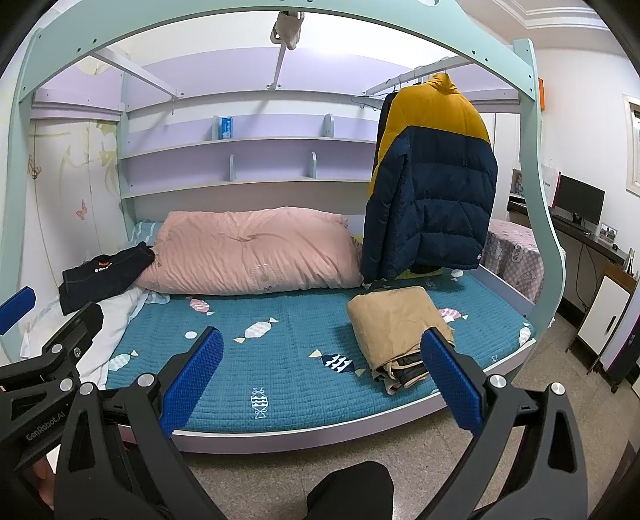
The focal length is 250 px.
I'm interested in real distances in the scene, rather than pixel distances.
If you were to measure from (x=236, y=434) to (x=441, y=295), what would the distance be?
953mm

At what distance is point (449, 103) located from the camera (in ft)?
2.202

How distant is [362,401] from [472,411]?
1.924 ft

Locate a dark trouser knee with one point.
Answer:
(352, 492)

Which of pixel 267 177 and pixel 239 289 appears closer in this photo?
pixel 239 289

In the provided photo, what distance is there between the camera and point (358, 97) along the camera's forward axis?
4.167ft

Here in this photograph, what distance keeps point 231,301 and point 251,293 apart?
90 millimetres

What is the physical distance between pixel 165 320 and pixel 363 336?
2.277 ft

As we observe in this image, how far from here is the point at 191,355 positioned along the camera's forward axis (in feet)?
0.276

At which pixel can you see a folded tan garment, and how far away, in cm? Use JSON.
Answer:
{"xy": [394, 320], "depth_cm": 64.8}

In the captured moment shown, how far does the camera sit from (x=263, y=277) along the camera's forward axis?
91.0cm

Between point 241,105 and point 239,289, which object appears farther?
point 241,105

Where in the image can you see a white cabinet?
(604, 312)

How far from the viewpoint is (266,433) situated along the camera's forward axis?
0.504 m

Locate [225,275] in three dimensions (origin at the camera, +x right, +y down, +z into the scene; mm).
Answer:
(-348, 37, 883)

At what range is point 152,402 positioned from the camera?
0.061 m

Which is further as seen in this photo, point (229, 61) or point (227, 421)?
point (229, 61)

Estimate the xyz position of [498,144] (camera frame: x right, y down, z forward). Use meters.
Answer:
(1.578, -1.057, 1.557)

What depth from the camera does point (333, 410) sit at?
1.797 feet

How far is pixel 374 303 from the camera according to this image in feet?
2.293
